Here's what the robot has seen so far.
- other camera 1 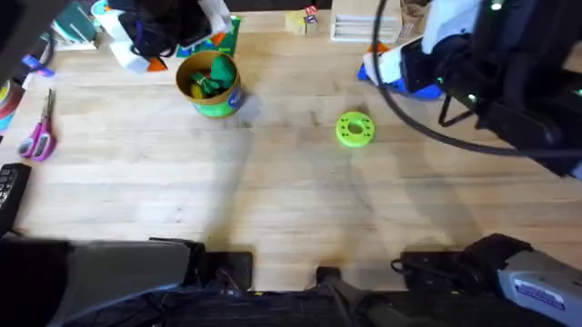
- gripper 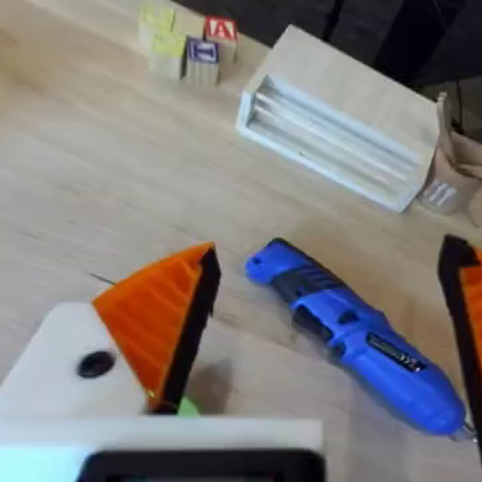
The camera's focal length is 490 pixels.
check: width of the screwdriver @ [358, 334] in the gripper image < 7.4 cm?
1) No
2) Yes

2)

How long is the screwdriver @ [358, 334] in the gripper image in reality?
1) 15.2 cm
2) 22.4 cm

2)

